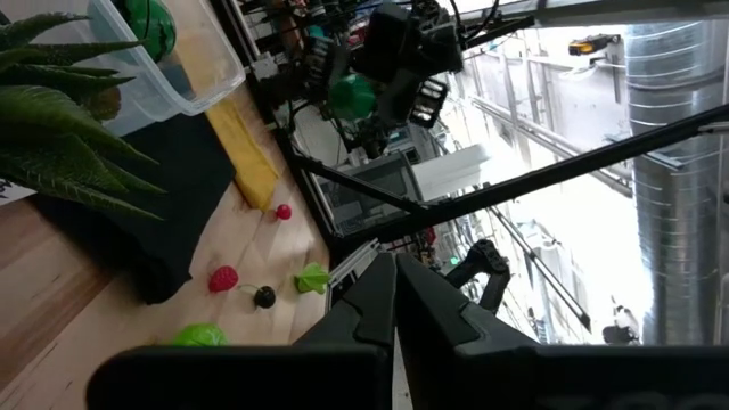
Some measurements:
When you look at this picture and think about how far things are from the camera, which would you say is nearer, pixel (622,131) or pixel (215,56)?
pixel (215,56)

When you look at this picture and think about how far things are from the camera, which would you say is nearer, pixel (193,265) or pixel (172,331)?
pixel (172,331)

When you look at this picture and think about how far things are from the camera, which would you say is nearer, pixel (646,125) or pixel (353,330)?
pixel (353,330)

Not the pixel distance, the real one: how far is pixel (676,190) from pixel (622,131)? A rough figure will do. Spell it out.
eighty-seven centimetres

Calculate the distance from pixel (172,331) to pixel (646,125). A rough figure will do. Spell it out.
three hundred forty-seven centimetres

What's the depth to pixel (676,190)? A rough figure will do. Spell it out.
two hundred seventy-nine centimetres

